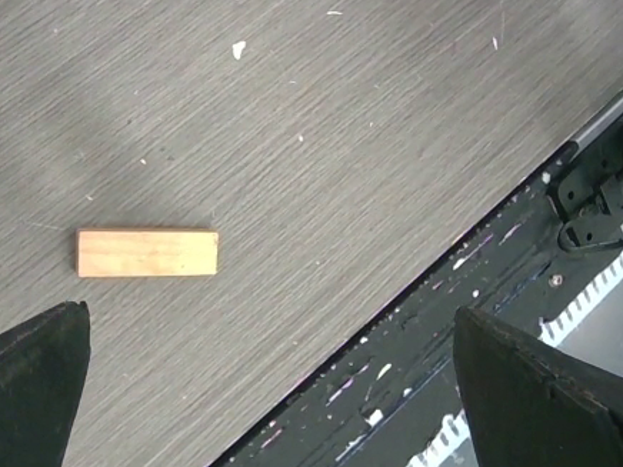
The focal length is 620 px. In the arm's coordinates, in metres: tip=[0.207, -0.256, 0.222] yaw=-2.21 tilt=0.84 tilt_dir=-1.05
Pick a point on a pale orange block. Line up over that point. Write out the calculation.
Pale orange block: at (117, 252)
Going straight down, the gripper lands at: (124, 234)
Error right in the image ≈ -0.003 m
Error up in the image ≈ -0.009 m
Image right, in the arm's axes = (cos(yaw), sin(yaw)) = (cos(-2.21), sin(-2.21)) = (-0.597, -0.803)
Image up, in the arm's axes = (-sin(yaw), cos(yaw)) = (0.803, -0.597)
Move = error right · image right + error up · image up = -0.003 · (-0.597, -0.803) + (-0.009) · (0.803, -0.597) = (-0.005, 0.008) m
Target = tip + move = (0.207, -0.256) + (-0.005, 0.008) = (0.202, -0.248) m
Distance to move = √((-0.005)² + 0.008²) = 0.009 m
Lined up to begin with (within 0.02 m)? 0.009 < 0.02, so yes
